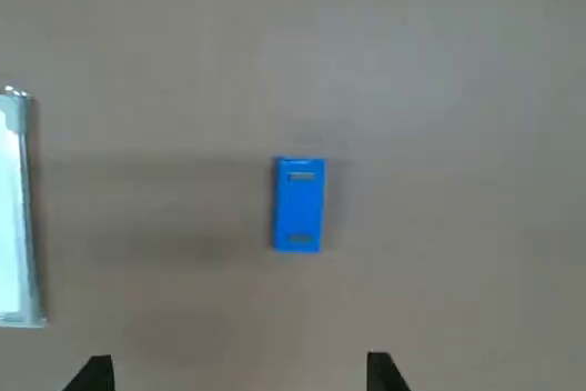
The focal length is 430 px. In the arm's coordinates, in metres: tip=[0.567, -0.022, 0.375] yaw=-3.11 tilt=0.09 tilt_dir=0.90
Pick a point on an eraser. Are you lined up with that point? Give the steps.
Eraser: at (299, 204)
Spot straight below the gripper: (277, 200)
Gap right in the picture: about 0.025 m
Gap up in the picture: about -0.006 m
Picture right, in the arm's axes = (cos(yaw), sin(yaw)) = (cos(-3.11), sin(-3.11)) = (-1.000, -0.032)
Picture up, in the arm's axes = (-sin(yaw), cos(yaw)) = (0.032, -1.000)
Move = gap right * picture right + gap up * picture up = 0.025 * (-1.000, -0.032) + (-0.006) * (0.032, -1.000) = (-0.025, 0.005) m
Goal = tip + move = (0.567, -0.022) + (-0.025, 0.005) = (0.542, -0.017) m
Distance to move = sqrt((-0.025)^2 + 0.005^2) = 0.025 m
Lined up (within 0.02 m)? 0.025 >= 0.02, so no
